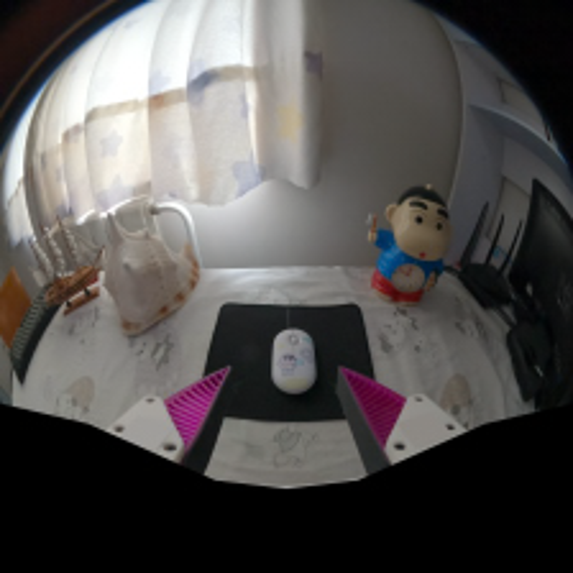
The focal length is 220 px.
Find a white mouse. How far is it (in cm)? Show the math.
Pixel: (292, 351)
Opposite edges: (272, 361), (313, 361)
Size in pixels = 313 − 272 = 41 px
Actual size ≈ 5.5 cm
Depth = focal length × actual size ÷ size in pixels = 220 × 5.5 ÷ 41 = 29.5 cm
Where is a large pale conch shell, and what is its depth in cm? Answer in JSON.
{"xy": [147, 282], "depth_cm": 30.9}
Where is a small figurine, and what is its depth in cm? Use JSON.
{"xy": [408, 264], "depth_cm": 35.1}
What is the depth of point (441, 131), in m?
0.410
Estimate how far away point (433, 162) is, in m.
0.487
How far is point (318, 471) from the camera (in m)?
0.196
